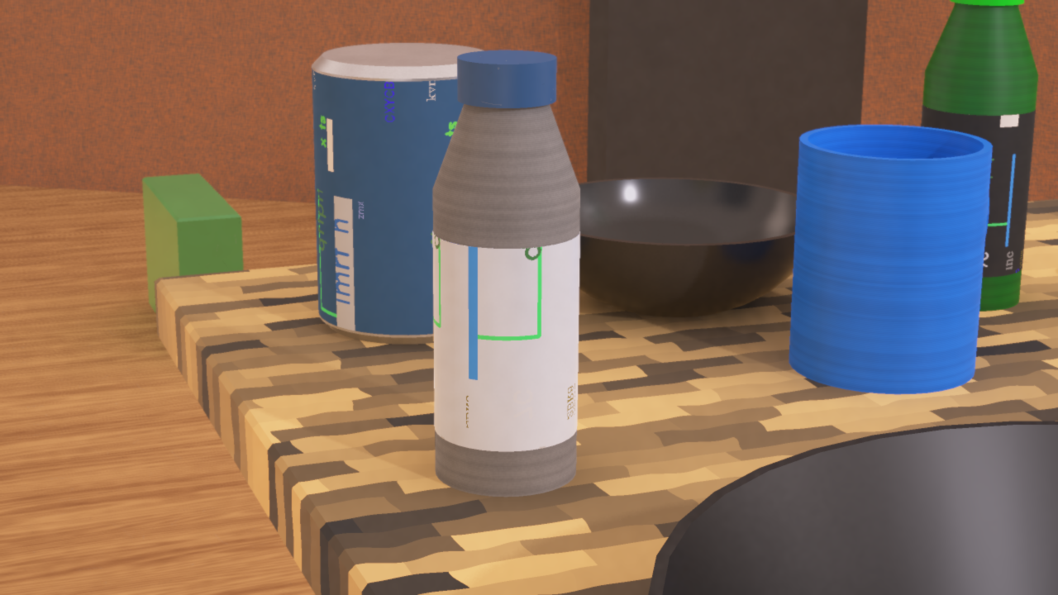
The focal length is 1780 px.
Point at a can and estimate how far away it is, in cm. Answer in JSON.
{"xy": [380, 183], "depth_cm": 68.1}
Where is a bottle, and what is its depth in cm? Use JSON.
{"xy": [506, 283], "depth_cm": 53.2}
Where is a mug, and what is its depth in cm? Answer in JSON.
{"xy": [888, 257], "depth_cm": 63.3}
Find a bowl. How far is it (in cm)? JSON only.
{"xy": [683, 266], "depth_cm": 70.0}
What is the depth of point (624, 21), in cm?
312.7
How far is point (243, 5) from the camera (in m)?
3.566
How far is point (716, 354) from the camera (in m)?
0.692
